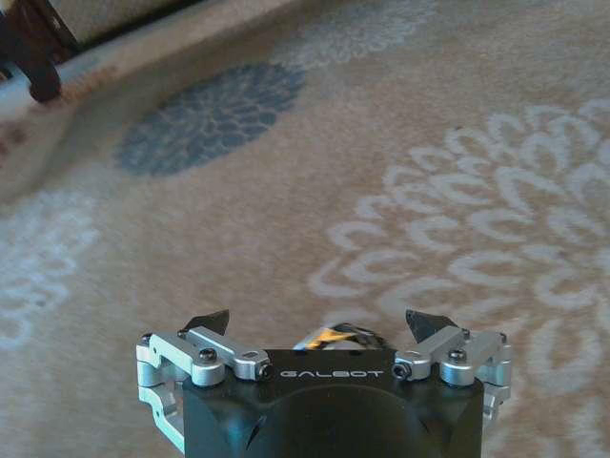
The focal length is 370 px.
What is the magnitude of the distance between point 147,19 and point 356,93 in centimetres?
144.6

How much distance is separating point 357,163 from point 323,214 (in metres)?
0.086

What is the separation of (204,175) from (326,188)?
203 millimetres

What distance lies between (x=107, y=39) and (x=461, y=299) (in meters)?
1.828

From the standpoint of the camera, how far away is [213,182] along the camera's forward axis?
51.6cm

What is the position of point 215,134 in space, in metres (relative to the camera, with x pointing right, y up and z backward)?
(-0.141, 0.162, -0.620)

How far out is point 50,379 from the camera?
0.361m

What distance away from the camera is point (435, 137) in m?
0.429

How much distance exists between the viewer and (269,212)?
1.417ft

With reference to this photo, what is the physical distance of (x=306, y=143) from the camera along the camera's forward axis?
20.03 inches

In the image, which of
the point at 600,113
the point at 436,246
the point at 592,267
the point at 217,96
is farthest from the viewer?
the point at 217,96

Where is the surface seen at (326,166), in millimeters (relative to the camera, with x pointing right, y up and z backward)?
(32, 79, -457)

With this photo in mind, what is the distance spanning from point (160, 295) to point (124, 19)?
163.2 centimetres

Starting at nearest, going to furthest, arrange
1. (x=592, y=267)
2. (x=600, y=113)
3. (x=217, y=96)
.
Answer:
(x=592, y=267) < (x=600, y=113) < (x=217, y=96)

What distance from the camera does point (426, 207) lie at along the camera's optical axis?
360 mm

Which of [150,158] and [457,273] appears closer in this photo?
[457,273]

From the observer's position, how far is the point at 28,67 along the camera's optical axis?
110.5cm

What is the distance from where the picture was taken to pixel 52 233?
56.1cm

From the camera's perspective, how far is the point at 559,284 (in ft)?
0.879

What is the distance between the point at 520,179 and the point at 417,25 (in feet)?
1.491

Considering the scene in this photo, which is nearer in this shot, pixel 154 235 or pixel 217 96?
pixel 154 235

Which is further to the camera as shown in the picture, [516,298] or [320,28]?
[320,28]

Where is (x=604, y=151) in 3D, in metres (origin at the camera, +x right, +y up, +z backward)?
(0.279, 0.073, -0.339)
